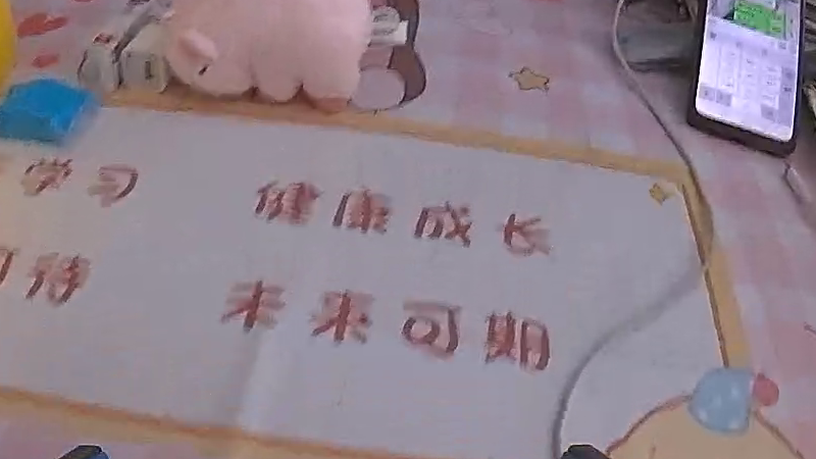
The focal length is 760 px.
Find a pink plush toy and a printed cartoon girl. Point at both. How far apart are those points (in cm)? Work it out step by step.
Pink plush toy: at (285, 26), depth ≈ 35.9 cm
Printed cartoon girl: at (704, 440), depth ≈ 27.1 cm
Difference in the image plane ≈ 25.3 cm
Depth difference = 35.9 − 27.1 = 8.8 cm
Distance = √(difference in the image plane² + depth difference²) = √(25.3² + 8.8²) = 26.8 cm
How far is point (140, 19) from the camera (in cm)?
41.5
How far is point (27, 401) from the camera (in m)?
0.273
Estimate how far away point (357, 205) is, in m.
0.352
